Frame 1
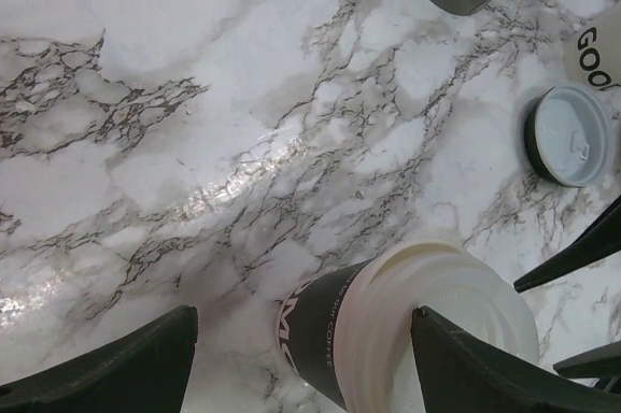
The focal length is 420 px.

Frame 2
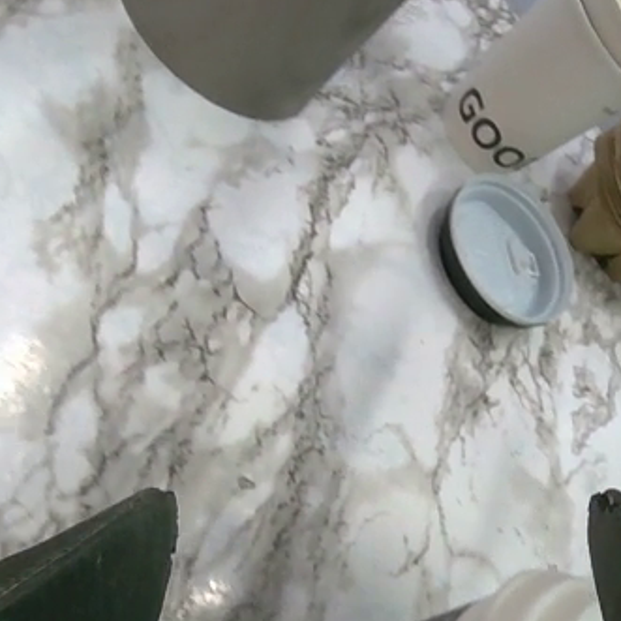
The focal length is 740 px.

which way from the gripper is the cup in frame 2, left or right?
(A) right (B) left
A
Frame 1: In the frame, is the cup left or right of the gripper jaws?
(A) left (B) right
B
